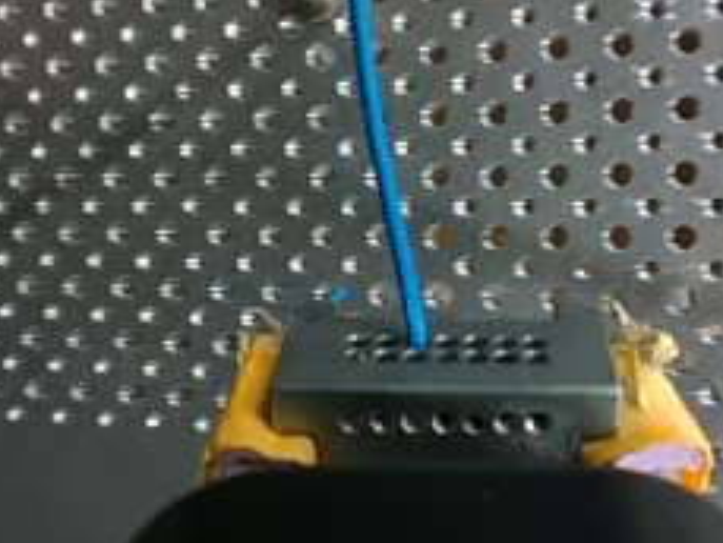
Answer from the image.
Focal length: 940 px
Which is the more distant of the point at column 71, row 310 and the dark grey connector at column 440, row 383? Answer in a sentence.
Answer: The point at column 71, row 310 is the farther one.
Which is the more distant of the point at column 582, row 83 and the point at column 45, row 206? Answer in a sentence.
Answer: The point at column 45, row 206 is the farther one.
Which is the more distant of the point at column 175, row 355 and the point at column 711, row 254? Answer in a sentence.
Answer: The point at column 175, row 355 is the farther one.
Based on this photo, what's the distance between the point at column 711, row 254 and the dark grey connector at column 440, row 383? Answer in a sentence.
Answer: My estimate is 20.2 centimeters.
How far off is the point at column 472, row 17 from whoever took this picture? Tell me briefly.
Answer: About 31.0 centimeters.
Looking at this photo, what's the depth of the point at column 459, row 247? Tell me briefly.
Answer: About 31.5 centimeters from the camera.
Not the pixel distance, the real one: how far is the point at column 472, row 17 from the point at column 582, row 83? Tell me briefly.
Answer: Just about 4.2 centimeters.
